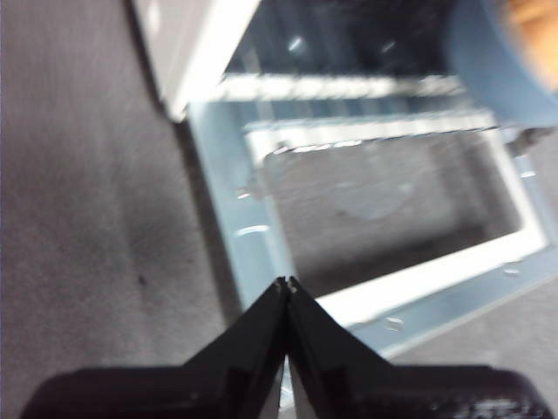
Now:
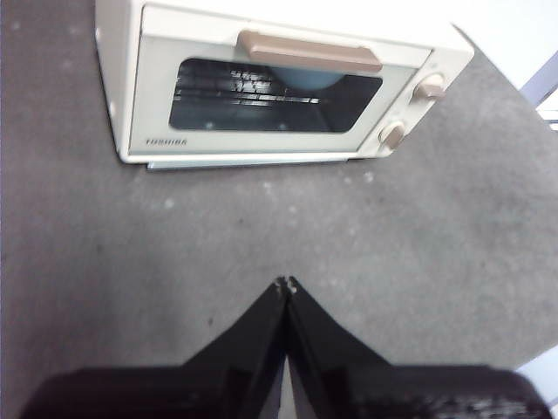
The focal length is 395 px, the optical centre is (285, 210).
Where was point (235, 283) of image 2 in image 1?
hidden
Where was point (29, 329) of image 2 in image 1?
out of view
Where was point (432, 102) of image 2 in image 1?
out of view
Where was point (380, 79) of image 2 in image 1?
out of view
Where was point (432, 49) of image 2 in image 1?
out of view
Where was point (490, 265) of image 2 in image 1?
out of view
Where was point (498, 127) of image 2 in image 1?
out of view
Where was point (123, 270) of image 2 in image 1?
[183, 317]
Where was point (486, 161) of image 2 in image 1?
out of view
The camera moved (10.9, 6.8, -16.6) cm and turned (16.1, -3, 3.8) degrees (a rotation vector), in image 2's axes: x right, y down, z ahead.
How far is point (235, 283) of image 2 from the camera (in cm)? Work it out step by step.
In image 1: hidden, so can't triangulate
Estimated depth ≈ 39.9 cm
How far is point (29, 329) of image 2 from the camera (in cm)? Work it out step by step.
In image 1: out of view, so can't triangulate
Estimated depth ≈ 31.1 cm
